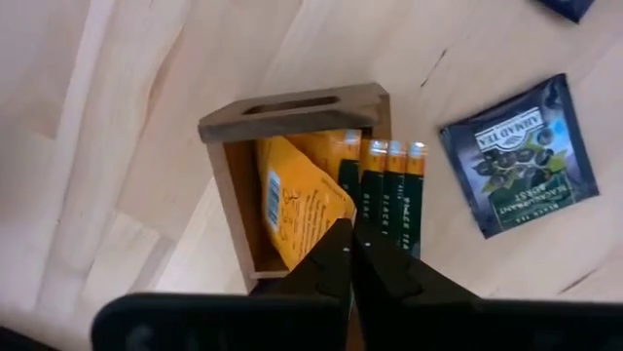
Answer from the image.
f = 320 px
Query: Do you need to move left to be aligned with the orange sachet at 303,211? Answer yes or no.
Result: yes
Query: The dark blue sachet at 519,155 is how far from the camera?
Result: 17.2 cm
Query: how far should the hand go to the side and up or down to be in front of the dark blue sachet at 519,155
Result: 10.2 cm to the right; 0.9 cm up
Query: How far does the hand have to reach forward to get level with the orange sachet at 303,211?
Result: 1.3 cm
